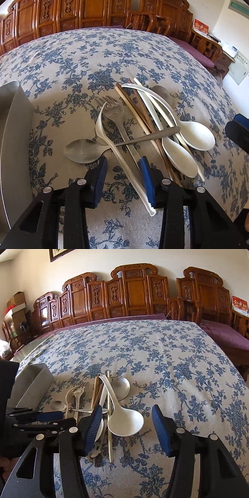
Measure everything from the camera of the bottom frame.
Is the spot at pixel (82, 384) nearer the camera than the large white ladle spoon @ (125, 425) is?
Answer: Nope
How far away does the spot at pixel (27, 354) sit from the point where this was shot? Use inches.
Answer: Close to 22.4 in.
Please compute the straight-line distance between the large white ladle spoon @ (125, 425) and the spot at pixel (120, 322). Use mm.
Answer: It's about 583 mm.
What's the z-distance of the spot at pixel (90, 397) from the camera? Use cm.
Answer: Close to 24.1 cm.
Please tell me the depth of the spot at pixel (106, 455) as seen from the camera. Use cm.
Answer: The camera is 14.4 cm from the spot at pixel (106, 455).
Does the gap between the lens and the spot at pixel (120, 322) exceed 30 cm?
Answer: Yep
